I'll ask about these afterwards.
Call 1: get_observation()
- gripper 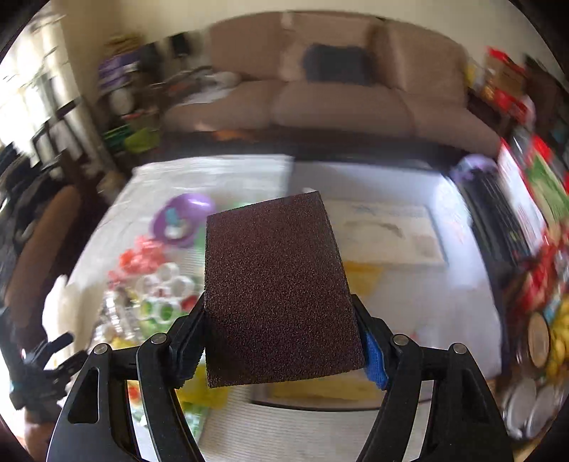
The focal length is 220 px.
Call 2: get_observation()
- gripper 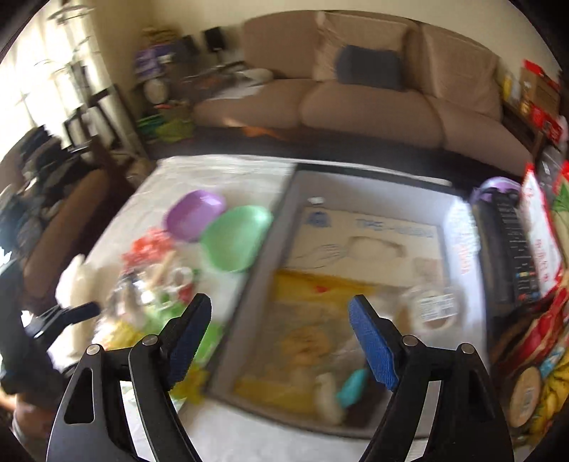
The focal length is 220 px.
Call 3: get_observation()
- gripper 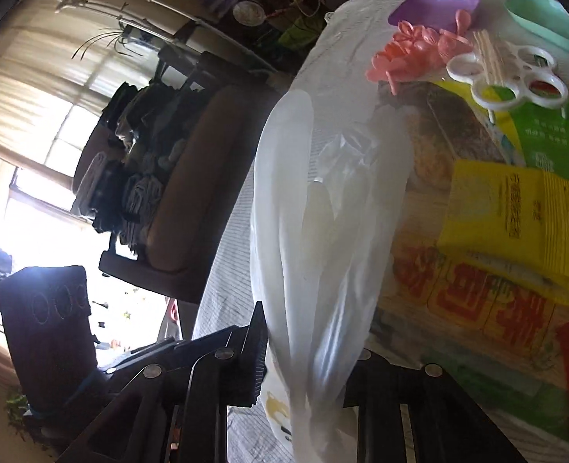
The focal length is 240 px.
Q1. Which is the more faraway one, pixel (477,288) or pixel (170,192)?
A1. Pixel (170,192)

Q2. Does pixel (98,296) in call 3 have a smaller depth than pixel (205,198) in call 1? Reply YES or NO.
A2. NO

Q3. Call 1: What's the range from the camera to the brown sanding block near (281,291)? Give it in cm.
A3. 9.8 centimeters

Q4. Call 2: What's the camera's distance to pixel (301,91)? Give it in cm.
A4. 92.9 centimeters

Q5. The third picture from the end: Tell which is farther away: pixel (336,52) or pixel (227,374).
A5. Pixel (336,52)

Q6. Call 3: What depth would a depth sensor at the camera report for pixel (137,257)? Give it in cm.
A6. 69.8 centimeters

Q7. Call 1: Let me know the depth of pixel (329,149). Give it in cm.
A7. 92.4 centimeters

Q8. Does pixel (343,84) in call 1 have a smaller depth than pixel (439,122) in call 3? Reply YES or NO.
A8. NO

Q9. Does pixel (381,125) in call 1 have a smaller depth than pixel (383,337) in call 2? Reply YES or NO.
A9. NO

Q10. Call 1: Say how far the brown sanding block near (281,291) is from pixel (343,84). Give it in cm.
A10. 120.4 centimeters

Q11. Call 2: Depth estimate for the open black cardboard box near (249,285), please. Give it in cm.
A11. 22.6 centimeters

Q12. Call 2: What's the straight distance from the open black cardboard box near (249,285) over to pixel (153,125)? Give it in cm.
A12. 166.2 centimeters

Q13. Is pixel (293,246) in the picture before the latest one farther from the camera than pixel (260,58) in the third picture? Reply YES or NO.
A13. NO

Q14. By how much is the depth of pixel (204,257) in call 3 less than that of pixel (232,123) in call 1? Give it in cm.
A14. 13.9 centimeters

